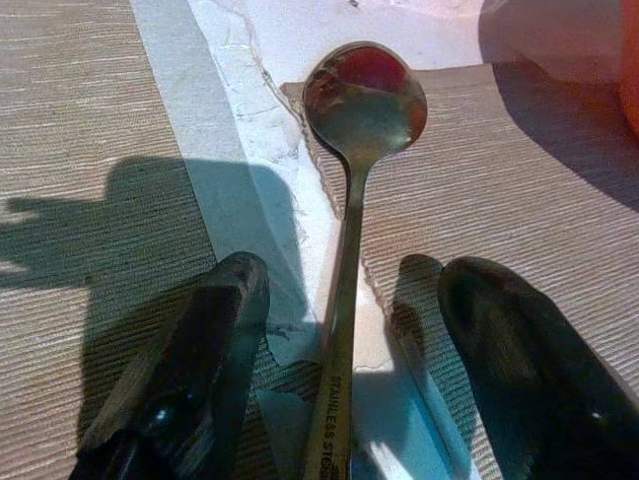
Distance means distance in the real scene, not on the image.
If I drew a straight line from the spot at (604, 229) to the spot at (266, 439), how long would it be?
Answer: about 4.7 inches
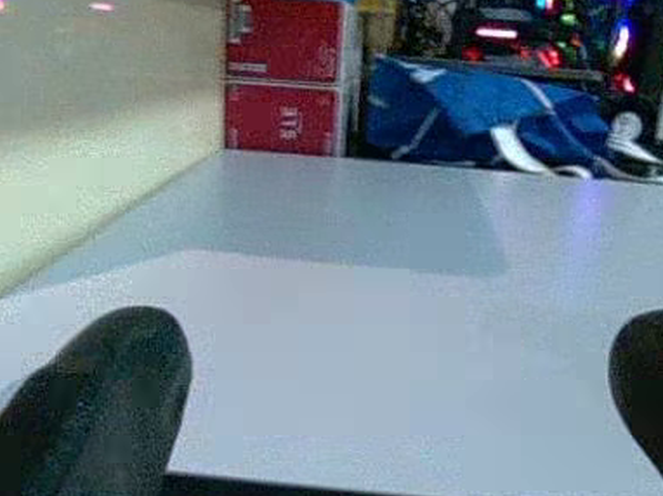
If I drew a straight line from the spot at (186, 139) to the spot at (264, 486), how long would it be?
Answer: about 23.4 inches
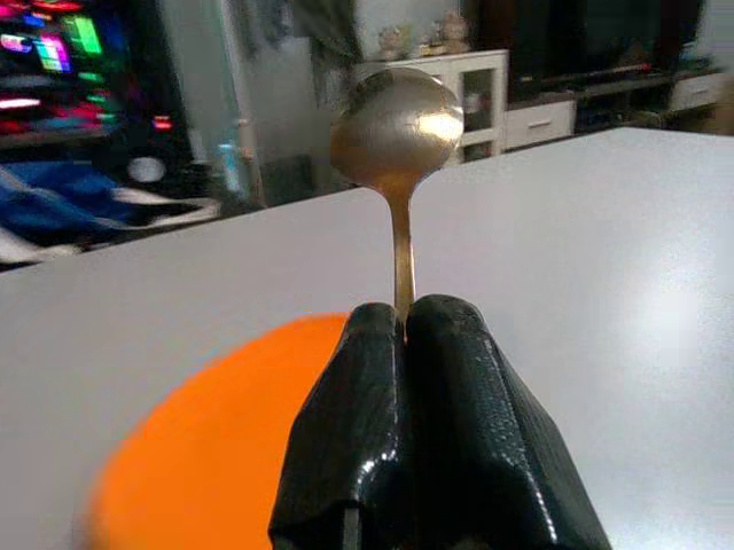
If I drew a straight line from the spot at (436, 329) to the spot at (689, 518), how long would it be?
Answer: about 8.2 inches
